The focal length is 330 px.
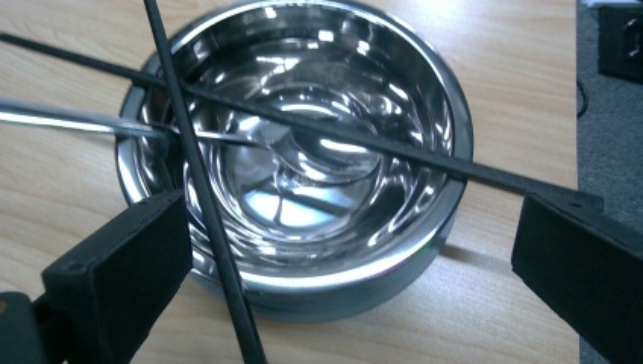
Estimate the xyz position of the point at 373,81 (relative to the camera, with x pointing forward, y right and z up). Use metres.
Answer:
(0.165, 0.027, 0.050)

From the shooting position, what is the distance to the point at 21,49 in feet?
0.673

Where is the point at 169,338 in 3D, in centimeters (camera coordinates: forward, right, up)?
(14.1, -6.5, -6.8)

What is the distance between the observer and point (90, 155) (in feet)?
0.577

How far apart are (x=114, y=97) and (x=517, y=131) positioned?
0.234 m

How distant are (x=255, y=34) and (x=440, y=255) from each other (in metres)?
0.139

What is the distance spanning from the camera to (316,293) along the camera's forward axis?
0.350ft

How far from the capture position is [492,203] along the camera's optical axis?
16.9cm

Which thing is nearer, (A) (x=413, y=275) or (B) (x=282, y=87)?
(A) (x=413, y=275)

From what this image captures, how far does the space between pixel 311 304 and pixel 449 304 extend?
0.206ft

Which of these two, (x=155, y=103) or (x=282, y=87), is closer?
(x=155, y=103)

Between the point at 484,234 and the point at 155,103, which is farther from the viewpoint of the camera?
the point at 484,234

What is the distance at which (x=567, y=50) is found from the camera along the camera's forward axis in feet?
0.700

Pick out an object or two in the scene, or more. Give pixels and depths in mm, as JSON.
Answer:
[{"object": "steel bowl", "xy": [302, 210], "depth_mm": 159}, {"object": "silver rod", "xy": [78, 120], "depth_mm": 113}]

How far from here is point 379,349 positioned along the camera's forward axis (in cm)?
14.1

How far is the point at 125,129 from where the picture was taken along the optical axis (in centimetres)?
12.1

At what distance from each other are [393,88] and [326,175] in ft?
0.174

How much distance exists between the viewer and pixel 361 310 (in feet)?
0.476
